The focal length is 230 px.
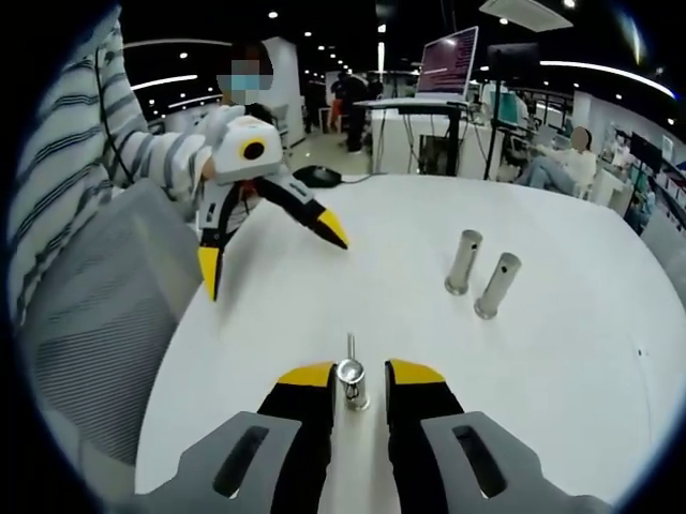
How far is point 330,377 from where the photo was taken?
93 mm

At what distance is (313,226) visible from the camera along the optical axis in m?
0.25

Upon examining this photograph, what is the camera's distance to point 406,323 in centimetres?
19.0

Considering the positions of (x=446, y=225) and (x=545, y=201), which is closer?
(x=446, y=225)

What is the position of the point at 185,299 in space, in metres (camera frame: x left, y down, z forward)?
(0.213, 0.047, 0.228)

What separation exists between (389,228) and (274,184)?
0.16 metres

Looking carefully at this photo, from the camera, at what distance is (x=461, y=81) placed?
1.237ft

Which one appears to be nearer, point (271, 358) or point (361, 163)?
point (271, 358)

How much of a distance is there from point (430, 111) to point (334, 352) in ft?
2.04

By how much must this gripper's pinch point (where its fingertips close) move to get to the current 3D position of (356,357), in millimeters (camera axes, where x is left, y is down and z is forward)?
(2, 13, 43)

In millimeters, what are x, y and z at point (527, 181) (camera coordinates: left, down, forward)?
(-1598, -742, 1547)

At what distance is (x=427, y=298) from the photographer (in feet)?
0.69

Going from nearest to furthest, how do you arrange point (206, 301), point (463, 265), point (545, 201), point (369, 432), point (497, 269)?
point (369, 432), point (497, 269), point (463, 265), point (206, 301), point (545, 201)

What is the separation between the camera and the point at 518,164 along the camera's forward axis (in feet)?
6.19

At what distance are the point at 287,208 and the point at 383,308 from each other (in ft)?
0.50

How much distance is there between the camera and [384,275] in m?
0.24

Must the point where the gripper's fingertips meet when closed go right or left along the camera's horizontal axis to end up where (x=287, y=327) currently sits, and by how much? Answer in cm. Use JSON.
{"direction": "left", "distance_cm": 6.3}

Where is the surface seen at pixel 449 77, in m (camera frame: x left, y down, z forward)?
(-0.257, -0.496, 0.420)

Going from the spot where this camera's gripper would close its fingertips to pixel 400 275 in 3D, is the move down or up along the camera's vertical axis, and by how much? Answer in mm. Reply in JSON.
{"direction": "up", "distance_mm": 47}

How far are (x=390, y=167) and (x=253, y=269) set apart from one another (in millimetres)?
1809

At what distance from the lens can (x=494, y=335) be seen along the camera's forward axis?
0.17 m

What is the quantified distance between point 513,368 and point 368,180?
1.349ft

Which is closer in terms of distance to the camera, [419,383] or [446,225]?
[419,383]

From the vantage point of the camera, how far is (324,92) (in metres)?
3.75

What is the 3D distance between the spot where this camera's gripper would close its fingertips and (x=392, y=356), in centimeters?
5.1

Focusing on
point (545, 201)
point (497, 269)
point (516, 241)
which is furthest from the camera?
point (545, 201)

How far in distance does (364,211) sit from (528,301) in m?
0.26
